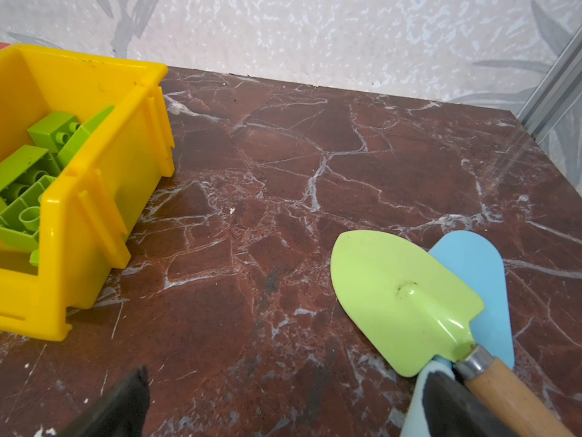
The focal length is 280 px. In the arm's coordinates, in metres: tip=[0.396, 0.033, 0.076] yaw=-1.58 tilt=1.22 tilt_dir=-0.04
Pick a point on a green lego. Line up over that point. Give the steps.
Green lego: at (6, 182)
Spot straight below the gripper: (268, 426)
Offset right in the picture ≈ -0.179 m
Offset up in the picture ≈ 0.121 m
Picture right, in the arm's axes = (cos(yaw), sin(yaw)) = (cos(-1.58), sin(-1.58)) = (-0.009, -1.000)
Picture up, in the arm's axes = (-sin(yaw), cos(yaw)) = (1.000, -0.009)
Move = offset right × picture right + offset up × picture up = -0.179 × (-0.009, -1.000) + 0.121 × (1.000, -0.009) = (0.123, 0.178) m
New position = tip + move = (0.396, 0.033) + (0.123, 0.178) = (0.519, 0.211) m
Length of the move = √(0.123² + 0.178²) = 0.216 m
Lined up already (within 0.02 m)? 0.216 ≥ 0.02, so no
